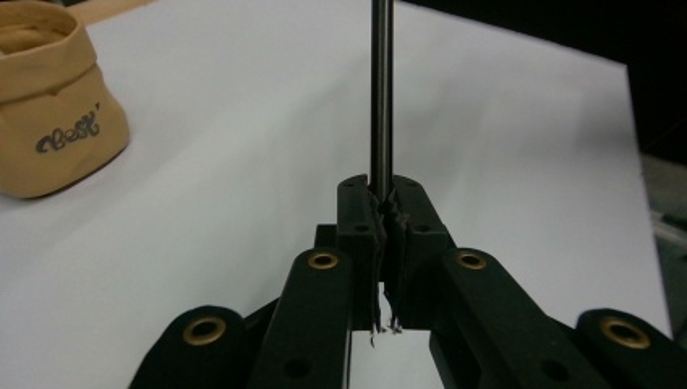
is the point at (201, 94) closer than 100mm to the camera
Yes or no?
No.
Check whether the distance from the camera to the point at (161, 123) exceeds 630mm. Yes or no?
No.
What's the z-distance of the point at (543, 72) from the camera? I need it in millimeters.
373mm.
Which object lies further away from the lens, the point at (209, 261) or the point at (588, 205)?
It would be the point at (588, 205).
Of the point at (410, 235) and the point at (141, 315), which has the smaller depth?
the point at (410, 235)
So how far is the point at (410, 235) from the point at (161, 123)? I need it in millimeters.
Best guess: 238mm.
